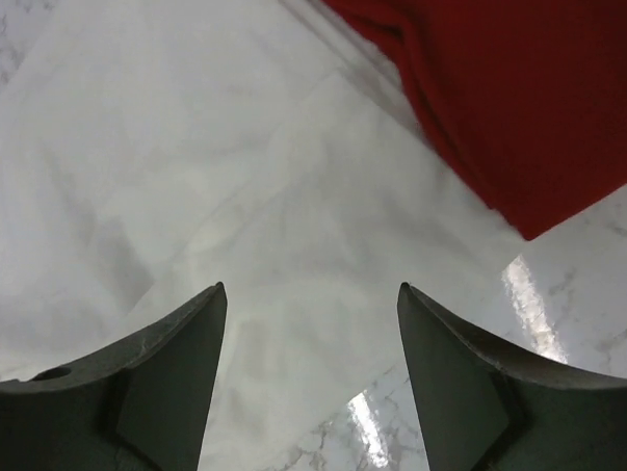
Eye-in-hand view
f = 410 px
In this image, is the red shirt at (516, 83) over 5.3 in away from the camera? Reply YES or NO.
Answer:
YES
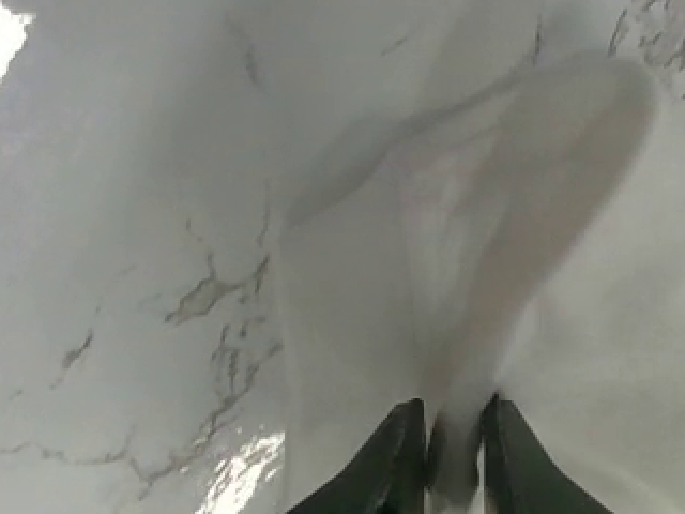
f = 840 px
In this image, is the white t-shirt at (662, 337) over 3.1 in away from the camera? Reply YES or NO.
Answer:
YES
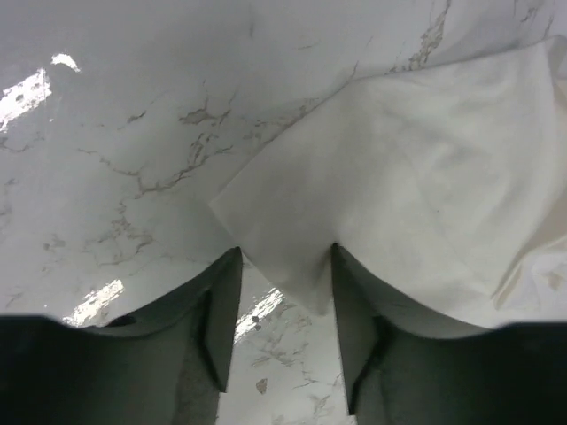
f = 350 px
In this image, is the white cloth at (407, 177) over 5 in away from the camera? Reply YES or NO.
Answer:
YES
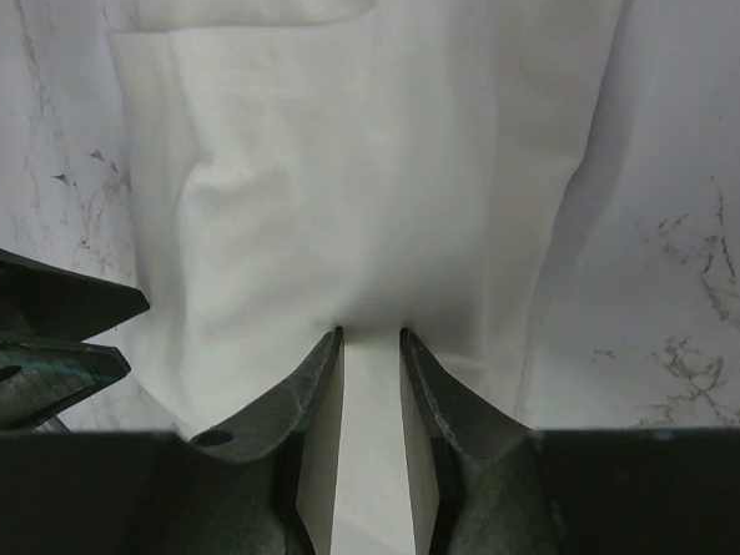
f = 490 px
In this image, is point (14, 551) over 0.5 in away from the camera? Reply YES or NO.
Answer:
YES
